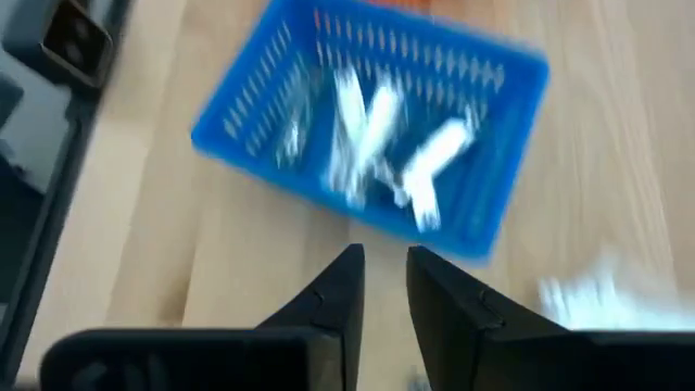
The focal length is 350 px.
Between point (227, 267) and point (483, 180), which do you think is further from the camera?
point (227, 267)

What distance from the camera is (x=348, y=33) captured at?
20.9 centimetres

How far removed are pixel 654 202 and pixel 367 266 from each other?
0.18 m

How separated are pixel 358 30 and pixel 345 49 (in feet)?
0.06

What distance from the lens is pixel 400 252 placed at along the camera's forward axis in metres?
0.21

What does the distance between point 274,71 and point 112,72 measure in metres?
0.14

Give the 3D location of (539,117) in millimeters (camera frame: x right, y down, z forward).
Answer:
(126, -53, 232)

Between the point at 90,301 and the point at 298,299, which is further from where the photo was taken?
the point at 90,301

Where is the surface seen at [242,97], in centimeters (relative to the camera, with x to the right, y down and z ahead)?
(-5.8, -5.6, 19.5)

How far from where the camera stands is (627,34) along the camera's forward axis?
24.6 cm

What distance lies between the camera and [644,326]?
0.636 feet

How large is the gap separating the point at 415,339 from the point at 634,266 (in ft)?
0.46

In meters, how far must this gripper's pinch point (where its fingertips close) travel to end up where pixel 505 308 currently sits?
0.05

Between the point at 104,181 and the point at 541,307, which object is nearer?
the point at 541,307

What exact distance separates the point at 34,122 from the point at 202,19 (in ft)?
0.46

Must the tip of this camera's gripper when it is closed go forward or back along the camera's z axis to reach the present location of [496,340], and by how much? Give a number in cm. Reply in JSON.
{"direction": "back", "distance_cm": 5.5}

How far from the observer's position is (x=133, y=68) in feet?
0.84

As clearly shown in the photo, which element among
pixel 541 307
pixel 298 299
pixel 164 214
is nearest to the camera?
pixel 298 299

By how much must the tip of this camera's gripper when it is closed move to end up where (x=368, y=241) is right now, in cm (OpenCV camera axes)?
(0.2, 0.8, 10.4)

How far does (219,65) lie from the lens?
253 mm

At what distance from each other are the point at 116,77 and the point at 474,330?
29.4cm

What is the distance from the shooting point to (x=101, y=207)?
0.23 m

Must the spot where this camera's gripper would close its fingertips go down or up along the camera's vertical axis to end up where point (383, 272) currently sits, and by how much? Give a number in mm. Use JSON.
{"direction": "down", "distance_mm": 25}

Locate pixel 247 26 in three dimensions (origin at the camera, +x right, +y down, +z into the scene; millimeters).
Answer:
(-76, -128, 262)

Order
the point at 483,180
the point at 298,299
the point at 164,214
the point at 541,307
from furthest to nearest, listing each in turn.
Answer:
the point at 164,214, the point at 541,307, the point at 483,180, the point at 298,299

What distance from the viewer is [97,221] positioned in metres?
0.23

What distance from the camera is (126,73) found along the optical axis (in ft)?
0.84
